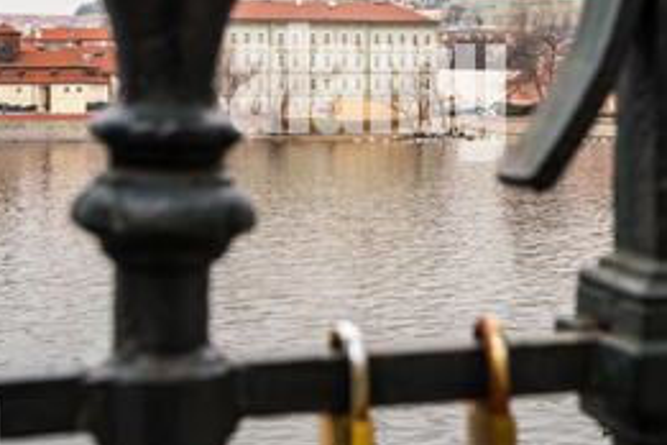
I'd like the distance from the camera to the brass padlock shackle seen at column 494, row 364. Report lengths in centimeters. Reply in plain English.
Seen from the camera, the brass padlock shackle seen at column 494, row 364 lies at a depth of 74.2cm.
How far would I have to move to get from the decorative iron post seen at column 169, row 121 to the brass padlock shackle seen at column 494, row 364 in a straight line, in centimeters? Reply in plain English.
The distance from the decorative iron post seen at column 169, row 121 to the brass padlock shackle seen at column 494, row 364 is 15.4cm.
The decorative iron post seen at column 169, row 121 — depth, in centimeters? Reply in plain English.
From the lens, the decorative iron post seen at column 169, row 121 is about 73.7cm away.
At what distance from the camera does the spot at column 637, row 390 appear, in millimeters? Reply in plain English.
Along the camera's viewing axis, the spot at column 637, row 390 is 745mm out.
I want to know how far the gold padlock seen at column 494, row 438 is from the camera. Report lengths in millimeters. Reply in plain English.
The range from the camera to the gold padlock seen at column 494, row 438 is 742mm.
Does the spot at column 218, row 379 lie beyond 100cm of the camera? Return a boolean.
False
